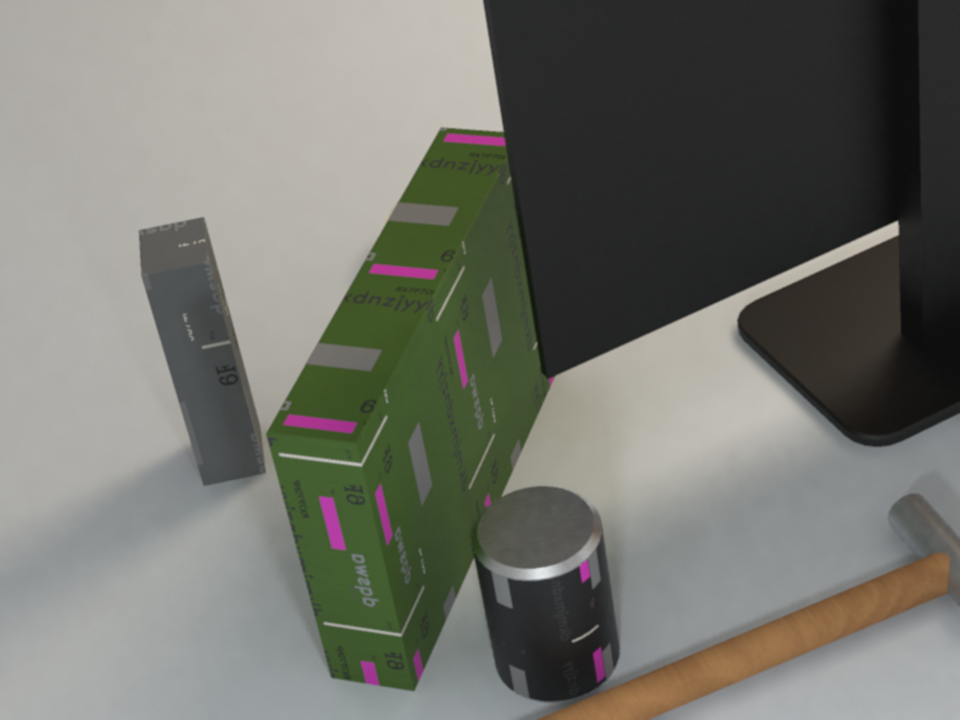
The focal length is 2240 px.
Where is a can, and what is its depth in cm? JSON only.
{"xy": [546, 593], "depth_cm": 123.3}
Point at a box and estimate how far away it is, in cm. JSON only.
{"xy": [201, 350], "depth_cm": 141.1}
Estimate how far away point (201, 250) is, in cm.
137.9
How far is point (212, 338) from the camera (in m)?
1.406
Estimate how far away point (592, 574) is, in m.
1.243
